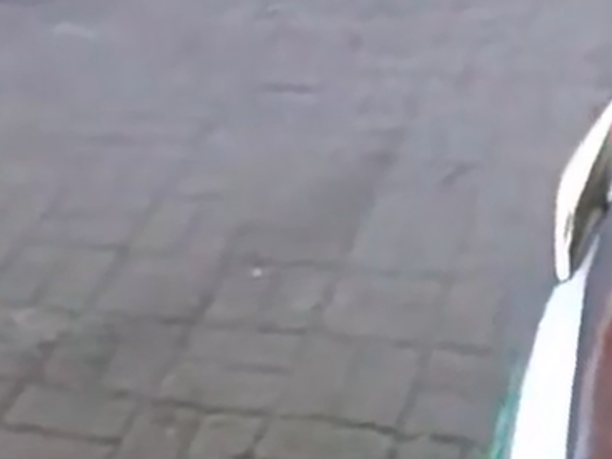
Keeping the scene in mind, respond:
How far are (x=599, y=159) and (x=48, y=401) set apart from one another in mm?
1205

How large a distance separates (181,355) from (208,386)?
97 millimetres

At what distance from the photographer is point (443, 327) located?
2223 mm

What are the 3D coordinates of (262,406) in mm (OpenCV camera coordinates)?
(-67, 282, 2080)

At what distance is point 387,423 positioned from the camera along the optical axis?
2.011m

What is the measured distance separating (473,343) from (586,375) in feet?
3.983

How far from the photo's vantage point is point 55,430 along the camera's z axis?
6.650 feet

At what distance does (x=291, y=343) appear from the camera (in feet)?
7.257

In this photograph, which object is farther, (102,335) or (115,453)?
(102,335)

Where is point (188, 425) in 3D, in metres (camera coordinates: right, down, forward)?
(-0.184, 0.308, 2.072)

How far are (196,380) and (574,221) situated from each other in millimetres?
1158

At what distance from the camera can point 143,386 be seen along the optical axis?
2186mm

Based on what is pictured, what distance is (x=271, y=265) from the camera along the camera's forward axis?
7.579 feet

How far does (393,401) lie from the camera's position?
2.029m

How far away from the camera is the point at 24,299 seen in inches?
94.49

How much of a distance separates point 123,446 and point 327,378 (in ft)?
1.186

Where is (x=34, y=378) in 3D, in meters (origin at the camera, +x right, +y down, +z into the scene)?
(-0.441, 0.242, 2.148)

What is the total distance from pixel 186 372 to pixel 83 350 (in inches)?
7.74

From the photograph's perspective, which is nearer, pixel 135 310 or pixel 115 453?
pixel 115 453

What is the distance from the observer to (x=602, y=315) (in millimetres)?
981
